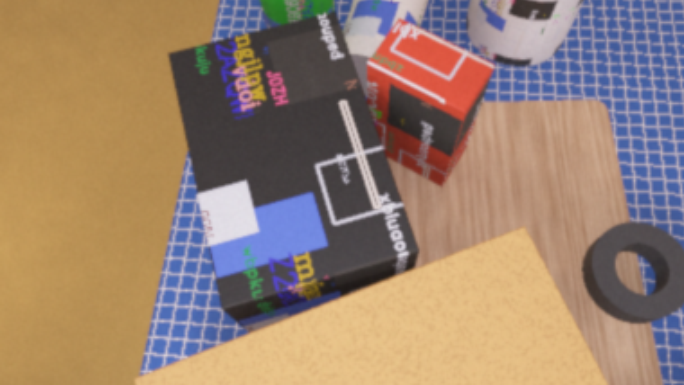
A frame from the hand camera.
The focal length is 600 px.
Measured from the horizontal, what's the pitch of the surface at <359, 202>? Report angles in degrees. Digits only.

0

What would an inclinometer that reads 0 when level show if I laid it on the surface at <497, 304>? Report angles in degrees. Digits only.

0

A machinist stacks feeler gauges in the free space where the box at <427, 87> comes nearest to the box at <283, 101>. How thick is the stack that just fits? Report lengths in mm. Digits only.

5

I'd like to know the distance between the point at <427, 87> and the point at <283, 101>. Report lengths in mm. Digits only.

77

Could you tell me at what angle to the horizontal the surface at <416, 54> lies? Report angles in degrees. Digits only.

0

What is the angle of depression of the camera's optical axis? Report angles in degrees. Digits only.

68

